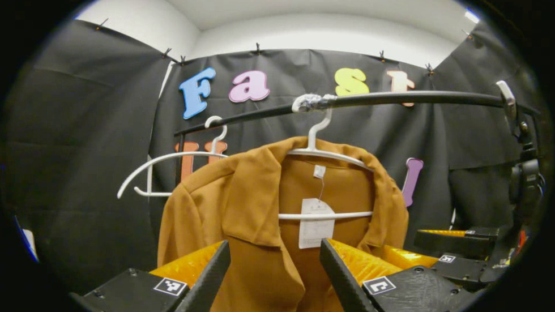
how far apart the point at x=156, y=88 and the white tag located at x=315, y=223 approximately 107.3 cm
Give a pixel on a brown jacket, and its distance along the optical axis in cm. x=261, y=262, 18.9 cm
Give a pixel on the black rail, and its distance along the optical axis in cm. x=414, y=98, 15.6 cm
